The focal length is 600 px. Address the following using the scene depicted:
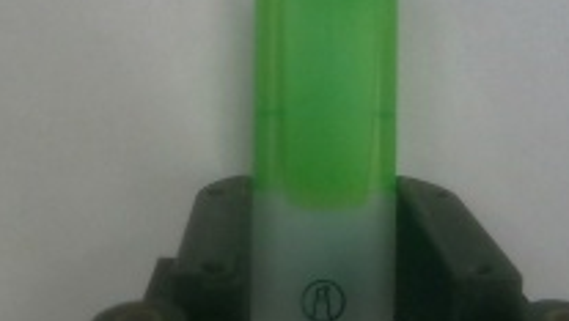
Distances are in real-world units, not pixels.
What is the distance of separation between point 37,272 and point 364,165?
0.235 feet

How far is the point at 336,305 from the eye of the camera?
81 mm

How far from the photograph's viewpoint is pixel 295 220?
8.3cm

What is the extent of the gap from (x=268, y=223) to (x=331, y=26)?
29 mm

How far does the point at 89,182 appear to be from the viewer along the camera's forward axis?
0.12 meters

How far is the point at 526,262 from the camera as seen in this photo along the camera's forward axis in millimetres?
124

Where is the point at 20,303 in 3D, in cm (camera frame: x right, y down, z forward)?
(-5.2, 2.8, 11.6)

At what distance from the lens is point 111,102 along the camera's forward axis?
118 mm

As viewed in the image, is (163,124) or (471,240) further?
(163,124)

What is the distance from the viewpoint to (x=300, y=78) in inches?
3.31

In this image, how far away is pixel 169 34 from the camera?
120 millimetres

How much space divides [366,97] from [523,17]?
0.06 m

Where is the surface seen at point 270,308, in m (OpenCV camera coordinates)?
(-0.002, 0.021, 0.082)

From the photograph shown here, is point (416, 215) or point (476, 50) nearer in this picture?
point (416, 215)

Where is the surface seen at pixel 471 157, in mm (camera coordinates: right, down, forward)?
(38, 0, 123)

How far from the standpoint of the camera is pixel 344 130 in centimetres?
8.4

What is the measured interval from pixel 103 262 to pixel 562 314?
8.3 cm

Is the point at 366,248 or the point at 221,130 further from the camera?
the point at 221,130

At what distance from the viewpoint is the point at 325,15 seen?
0.08 m

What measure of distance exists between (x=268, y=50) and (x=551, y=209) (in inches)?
2.91

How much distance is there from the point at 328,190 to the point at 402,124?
0.04 meters
